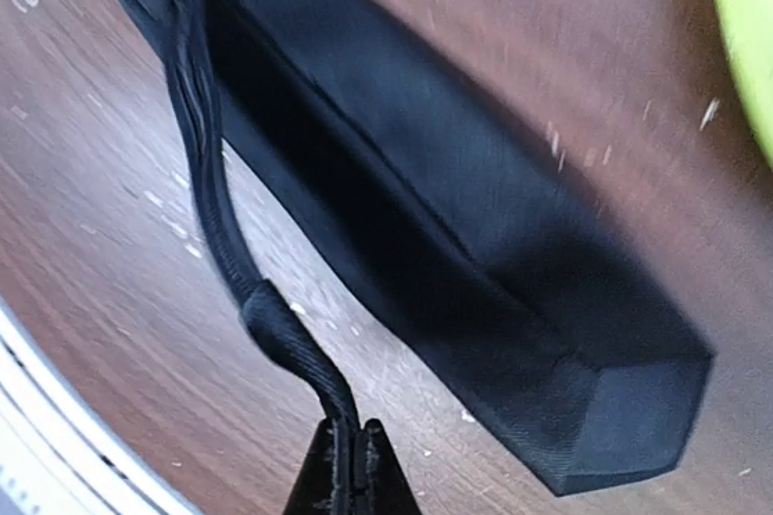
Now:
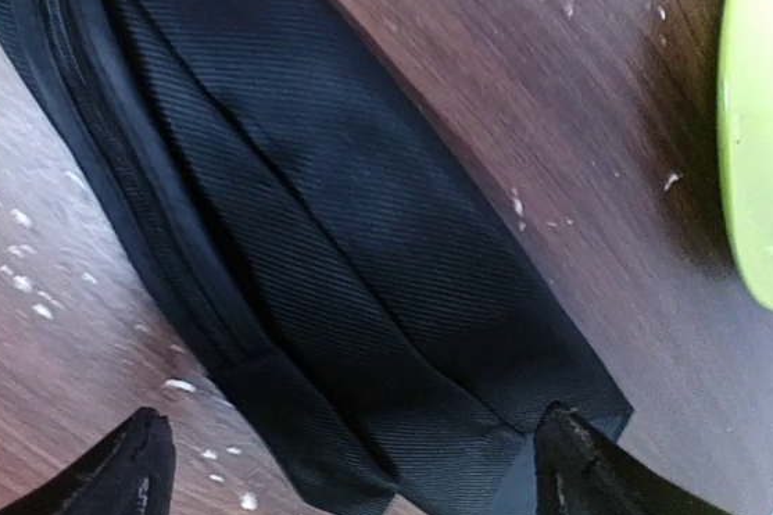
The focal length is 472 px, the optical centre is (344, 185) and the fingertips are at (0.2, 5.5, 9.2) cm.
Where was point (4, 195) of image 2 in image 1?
[167, 164]
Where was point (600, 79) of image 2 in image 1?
[611, 32]
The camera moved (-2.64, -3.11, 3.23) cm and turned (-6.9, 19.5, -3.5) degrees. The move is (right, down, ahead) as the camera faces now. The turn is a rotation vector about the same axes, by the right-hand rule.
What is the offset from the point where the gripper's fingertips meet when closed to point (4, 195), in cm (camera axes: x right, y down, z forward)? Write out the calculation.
Match in image 1: (167, 164)
Lens distortion: significant, but it mostly cancels in the depth
With the camera's turn undone = (167, 164) rotated by (6.9, -19.5, 3.5) degrees = (-54, 75)
Shift in y = 75 - 195 = -120 px
Pixels from centre = 75 - 185 = -110 px
Depth = (focal length · move down - pixels from centre · move ahead) / shift = (472 · (-3.11) - (-110) · 3.23) / (-120) = (-1467.92 - (-355.3)) / (-120) = -1112.62 / (-120) = 9.3 cm
Right of the camera ≈ -8.2 cm
Down from the camera ≈ 0.2 cm
Offset = (right, down, depth) - fingertips = (-8.2, 0.2, 9.3) - (0.2, 5.5, 9.2) = (-8.4, -5.3, 0.1) cm
Is that point where the fingertips would close? no
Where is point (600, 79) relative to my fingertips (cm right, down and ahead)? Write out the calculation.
Match in image 1: (611, 32)
Lens distortion: too large to triangulate
Depth ≈ 10.9 cm
Right of the camera ≈ 6.7 cm
Down from the camera ≈ -2.8 cm
Offset = (right, down, depth) - fingertips = (6.7, -2.8, 10.9) - (0.2, 5.5, 9.2) = (6.5, -8.3, 1.7) cm
Is that point where the fingertips would close? no
